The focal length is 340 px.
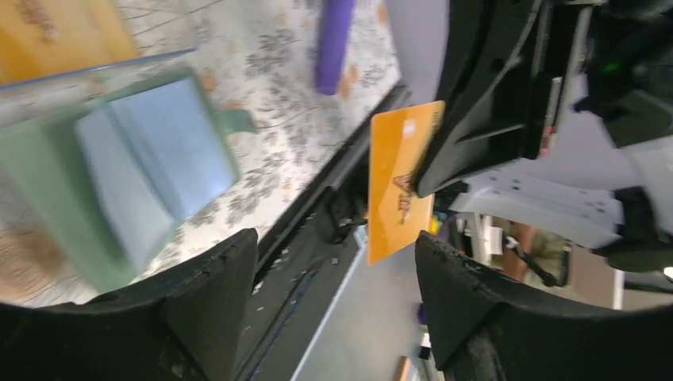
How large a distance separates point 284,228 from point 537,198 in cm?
30.9

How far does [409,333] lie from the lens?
0.70 m

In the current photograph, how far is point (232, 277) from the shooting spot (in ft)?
0.38

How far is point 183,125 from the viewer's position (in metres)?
0.26

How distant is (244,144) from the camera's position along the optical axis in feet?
1.07

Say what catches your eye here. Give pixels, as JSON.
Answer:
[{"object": "green card holder", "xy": [48, 182]}]

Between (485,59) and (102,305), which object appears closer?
(102,305)

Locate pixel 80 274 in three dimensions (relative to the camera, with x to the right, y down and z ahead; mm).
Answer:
(-152, 47, 199)

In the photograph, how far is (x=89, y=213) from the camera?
0.19m

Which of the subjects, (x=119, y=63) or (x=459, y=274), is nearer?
(x=459, y=274)

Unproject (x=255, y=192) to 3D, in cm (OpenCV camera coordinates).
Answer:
(-8.1, -0.2, 33.9)

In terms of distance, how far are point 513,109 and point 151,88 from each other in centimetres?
24.6

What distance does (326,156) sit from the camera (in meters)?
0.45

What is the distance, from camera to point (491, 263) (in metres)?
1.50

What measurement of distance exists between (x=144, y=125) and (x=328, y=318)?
0.32m

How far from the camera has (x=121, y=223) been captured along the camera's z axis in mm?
203

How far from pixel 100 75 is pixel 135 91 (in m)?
0.02

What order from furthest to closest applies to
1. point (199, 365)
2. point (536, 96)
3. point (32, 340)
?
1. point (536, 96)
2. point (199, 365)
3. point (32, 340)
